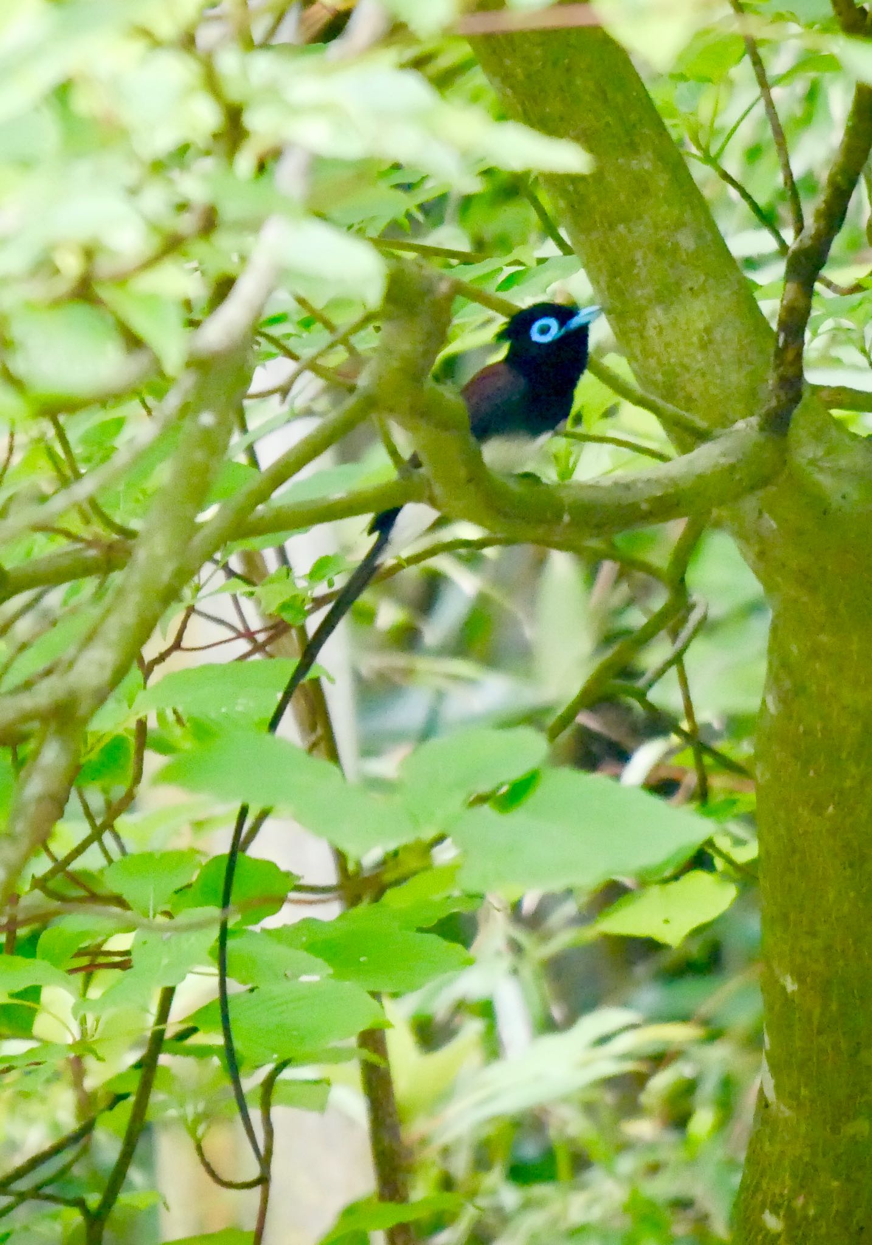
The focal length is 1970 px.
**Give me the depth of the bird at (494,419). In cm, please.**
83.2 centimetres

